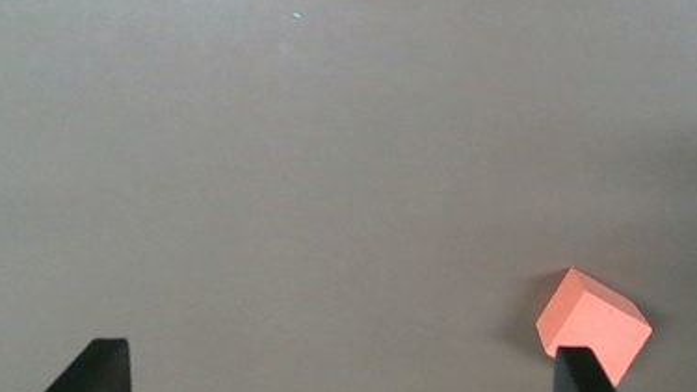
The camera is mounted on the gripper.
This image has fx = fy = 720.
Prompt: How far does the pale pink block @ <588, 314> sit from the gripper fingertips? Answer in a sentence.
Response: Distance is 43.8 cm.

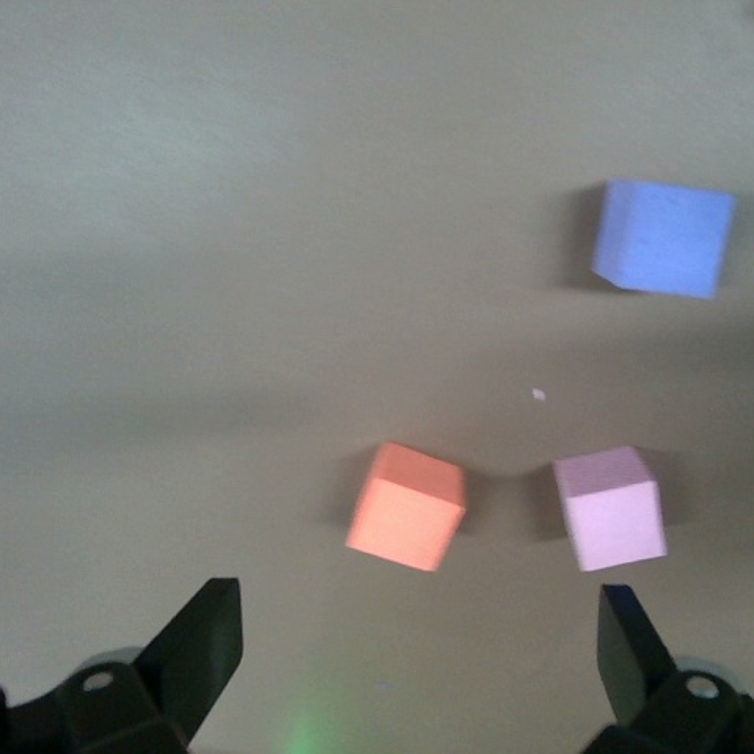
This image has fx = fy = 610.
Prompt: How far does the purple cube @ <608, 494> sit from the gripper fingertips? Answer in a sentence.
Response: Distance is 28.0 cm.

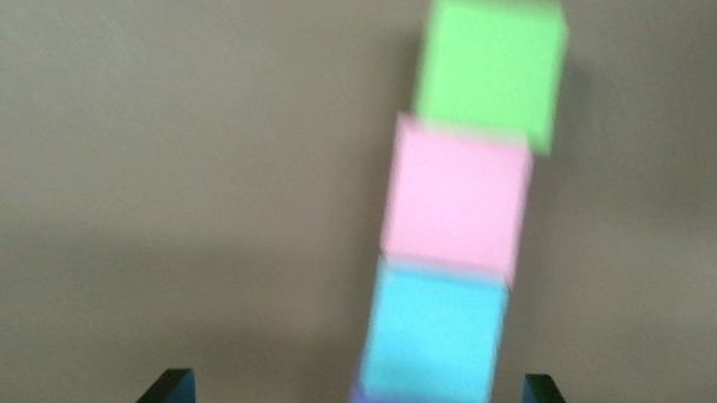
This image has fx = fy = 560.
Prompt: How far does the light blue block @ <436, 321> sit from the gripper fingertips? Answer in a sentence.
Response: Distance is 9.6 cm.

